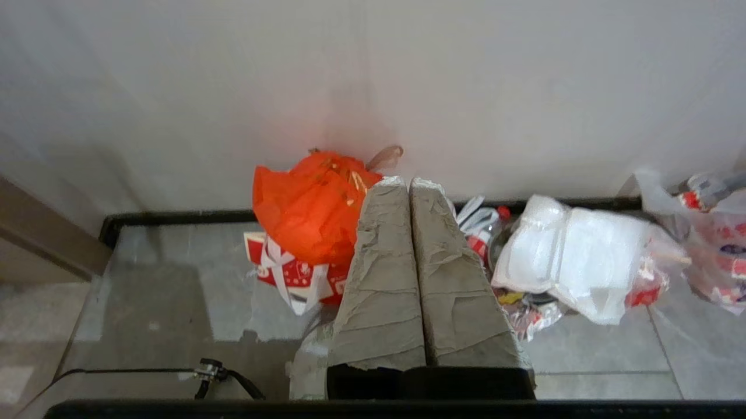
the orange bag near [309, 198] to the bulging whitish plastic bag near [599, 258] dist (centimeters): 53.9
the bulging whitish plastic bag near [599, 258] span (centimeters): 31.6
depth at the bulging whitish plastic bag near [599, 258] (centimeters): 69.4
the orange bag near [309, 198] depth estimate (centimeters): 59.6
